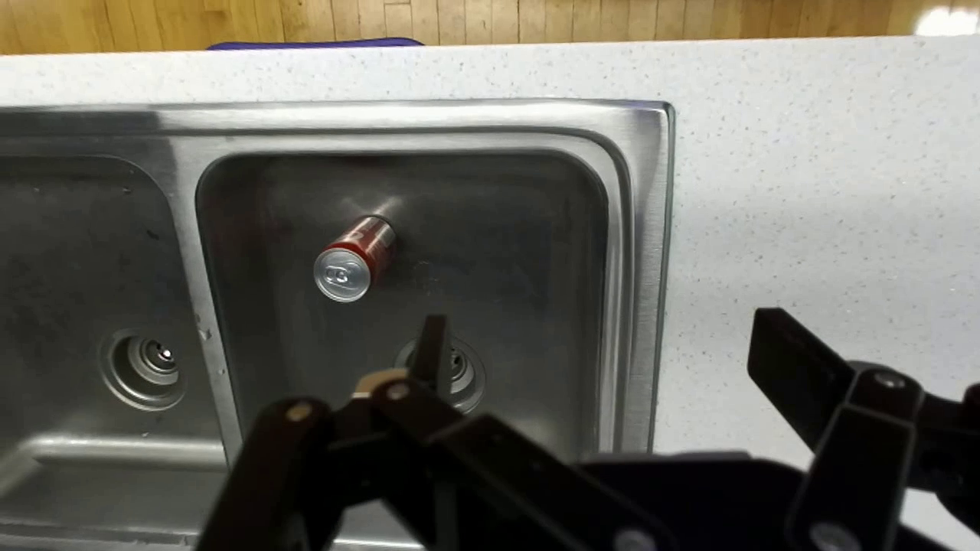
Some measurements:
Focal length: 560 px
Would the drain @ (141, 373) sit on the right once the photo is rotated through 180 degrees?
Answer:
yes
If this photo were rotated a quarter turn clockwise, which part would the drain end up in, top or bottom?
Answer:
top
